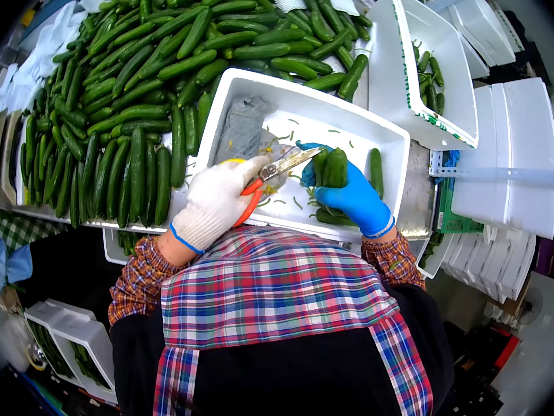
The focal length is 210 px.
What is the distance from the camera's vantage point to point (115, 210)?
1.260 feet

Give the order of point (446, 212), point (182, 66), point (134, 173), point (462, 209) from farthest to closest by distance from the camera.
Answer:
point (446, 212)
point (462, 209)
point (134, 173)
point (182, 66)

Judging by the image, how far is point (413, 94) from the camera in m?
0.325

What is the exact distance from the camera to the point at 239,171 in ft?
0.888

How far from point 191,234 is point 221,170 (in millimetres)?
91

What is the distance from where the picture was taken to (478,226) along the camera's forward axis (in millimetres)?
592

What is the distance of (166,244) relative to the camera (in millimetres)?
262

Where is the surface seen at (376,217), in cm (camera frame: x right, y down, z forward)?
(14.6, 1.3, 28.8)

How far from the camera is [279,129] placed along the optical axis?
45.4cm

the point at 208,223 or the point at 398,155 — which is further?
the point at 398,155

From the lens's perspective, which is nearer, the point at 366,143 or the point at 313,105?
the point at 313,105

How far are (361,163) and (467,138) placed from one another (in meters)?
0.318

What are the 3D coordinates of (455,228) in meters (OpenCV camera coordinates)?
(0.657, 0.073, 0.575)

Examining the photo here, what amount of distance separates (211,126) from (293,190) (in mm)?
228

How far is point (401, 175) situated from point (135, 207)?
0.585m

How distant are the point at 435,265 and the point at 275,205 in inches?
50.92

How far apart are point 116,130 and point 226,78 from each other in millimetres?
290

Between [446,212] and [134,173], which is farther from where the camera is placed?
[446,212]

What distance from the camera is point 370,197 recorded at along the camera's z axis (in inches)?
11.39

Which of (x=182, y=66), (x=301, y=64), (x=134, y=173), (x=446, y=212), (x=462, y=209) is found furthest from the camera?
(x=446, y=212)

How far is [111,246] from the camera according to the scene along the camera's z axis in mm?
821

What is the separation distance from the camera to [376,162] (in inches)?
18.77

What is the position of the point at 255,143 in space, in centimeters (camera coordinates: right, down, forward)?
(-4.2, -12.5, 40.4)
